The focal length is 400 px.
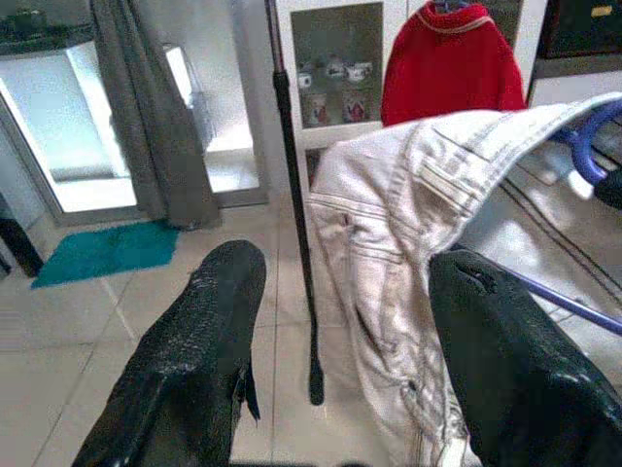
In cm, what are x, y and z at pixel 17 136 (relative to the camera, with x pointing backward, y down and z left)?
(-146.6, -36.4, 110.2)

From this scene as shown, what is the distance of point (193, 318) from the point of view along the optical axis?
0.066m

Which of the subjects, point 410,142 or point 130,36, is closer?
point 410,142

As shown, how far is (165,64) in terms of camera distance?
121.7cm

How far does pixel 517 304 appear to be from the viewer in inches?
2.79

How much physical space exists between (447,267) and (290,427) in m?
0.954

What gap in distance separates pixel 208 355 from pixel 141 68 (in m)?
1.354

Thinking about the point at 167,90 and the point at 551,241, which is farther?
the point at 167,90

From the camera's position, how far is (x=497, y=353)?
0.068 metres

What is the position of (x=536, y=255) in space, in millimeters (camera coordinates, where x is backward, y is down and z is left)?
(-250, 13, -141)

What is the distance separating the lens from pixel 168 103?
1.268 metres

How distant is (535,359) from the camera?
61mm

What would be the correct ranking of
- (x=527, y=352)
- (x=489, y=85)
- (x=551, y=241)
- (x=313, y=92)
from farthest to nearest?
(x=313, y=92), (x=489, y=85), (x=551, y=241), (x=527, y=352)

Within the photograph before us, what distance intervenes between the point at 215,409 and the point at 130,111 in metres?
1.408

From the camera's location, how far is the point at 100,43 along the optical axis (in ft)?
3.874

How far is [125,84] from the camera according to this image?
123.4 cm

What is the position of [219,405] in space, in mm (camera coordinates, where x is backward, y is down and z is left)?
(-66, 29, 16)

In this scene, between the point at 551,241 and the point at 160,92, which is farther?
the point at 160,92

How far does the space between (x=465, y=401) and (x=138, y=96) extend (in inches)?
55.31

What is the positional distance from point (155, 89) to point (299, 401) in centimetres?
100.9

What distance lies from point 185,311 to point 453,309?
55mm

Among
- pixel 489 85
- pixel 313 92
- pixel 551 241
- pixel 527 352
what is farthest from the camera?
pixel 313 92

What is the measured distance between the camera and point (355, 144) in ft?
1.034
